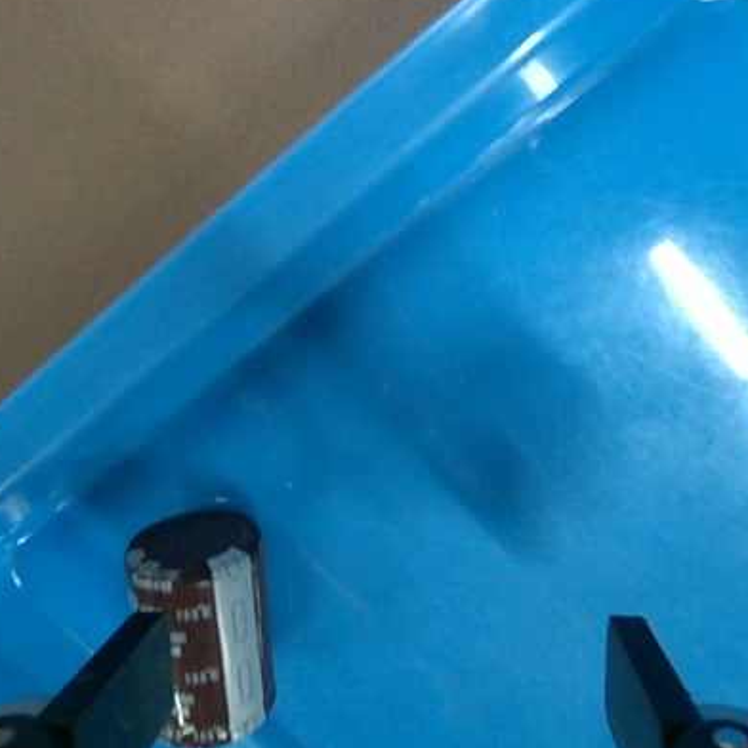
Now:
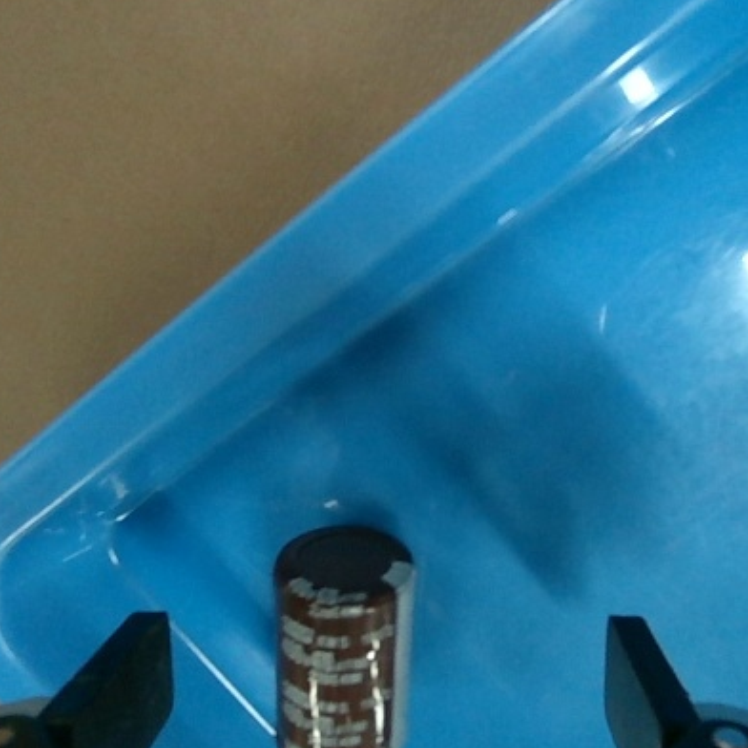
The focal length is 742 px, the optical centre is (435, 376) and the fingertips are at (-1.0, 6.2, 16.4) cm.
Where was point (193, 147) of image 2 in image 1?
[73, 187]
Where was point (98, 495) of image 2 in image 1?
out of view
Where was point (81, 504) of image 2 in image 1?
out of view
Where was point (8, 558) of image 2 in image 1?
out of view
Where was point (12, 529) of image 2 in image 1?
out of view
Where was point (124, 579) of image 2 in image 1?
[28, 599]
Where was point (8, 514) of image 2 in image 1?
out of view
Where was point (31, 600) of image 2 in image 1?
out of view
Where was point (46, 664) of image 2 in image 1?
out of view
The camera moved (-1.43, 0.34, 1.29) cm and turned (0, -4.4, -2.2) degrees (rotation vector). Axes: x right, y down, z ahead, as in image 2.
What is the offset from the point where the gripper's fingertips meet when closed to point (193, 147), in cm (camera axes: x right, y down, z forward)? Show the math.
In image 1: (73, 187)
Lens distortion: small
Corrected for the turn = (73, 187) rotated by (0, 4.4, 2.2) degrees = (148, 181)
Parallax in x = 148 - 193 = -45 px
Pixels from centre = 148 - 435 = -287 px
Depth = (focal length × move right - pixels from centre × move ahead) / parallax = (742 × (-1.43) - (-287) × 1.29) / (-45) = (-1061.06 - (-370.23)) / (-45) = -690.83 / (-45) = 15.4 cm
Right of the camera = (x - centre x) × depth / focal length = (193 - 435) × 15.4 / 742 = -5.0 cm
Down from the camera = (y - centre y) × depth / focal length = (147 - 376) × 15.4 / 742 = -4.8 cm
From the fingertips = (right, down, depth) - fingertips = (-5.0, -4.8, 15.4) - (-1.0, 6.2, 16.4) = (-4.0, -11.0, -1.0) cm
Is that point where the fingertips would close? no
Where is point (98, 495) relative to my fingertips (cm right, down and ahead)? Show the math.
In image 1: out of view, so can't triangulate
Depth ≈ 15.0 cm
Right of the camera = (x - centre x) × depth / focal length = (98 - 435) × 15.0 / 742 = -6.8 cm
Down from the camera = (y - centre y) × depth / focal length = (495 - 376) × 15.0 / 742 = 2.4 cm
From the fingertips = (right, down, depth) - fingertips = (-6.8, 2.4, 15.0) - (-1.0, 6.2, 16.4) = (-5.8, -3.8, -1.4) cm
Is that point where the fingertips would close? no
